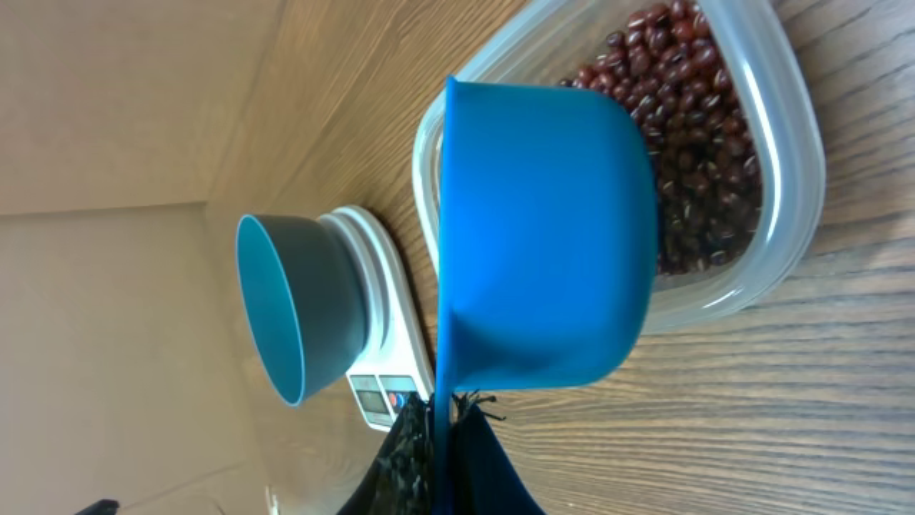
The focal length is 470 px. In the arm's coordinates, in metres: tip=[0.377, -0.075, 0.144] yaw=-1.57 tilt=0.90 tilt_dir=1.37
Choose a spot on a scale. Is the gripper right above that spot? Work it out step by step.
Scale: pixel (389, 372)
Where the gripper would land: (668, 318)
Offset right in the picture ≈ -0.260 m
Offset up in the picture ≈ -0.153 m
Picture right, in the arm's axes = (cos(yaw), sin(yaw)) = (cos(-1.57), sin(-1.57)) = (0.001, -1.000)
Picture up, in the arm's axes = (-sin(yaw), cos(yaw)) = (1.000, 0.001)
Move = offset right × picture right + offset up × picture up = -0.260 × (0.001, -1.000) + (-0.153) × (1.000, 0.001) = (-0.153, 0.260) m
Target = tip + move = (0.377, -0.075) + (-0.153, 0.260) = (0.224, 0.185) m
Length of the move = √((-0.153)² + 0.260²) = 0.302 m
Lined up (within 0.02 m)? 0.302 ≥ 0.02, so no
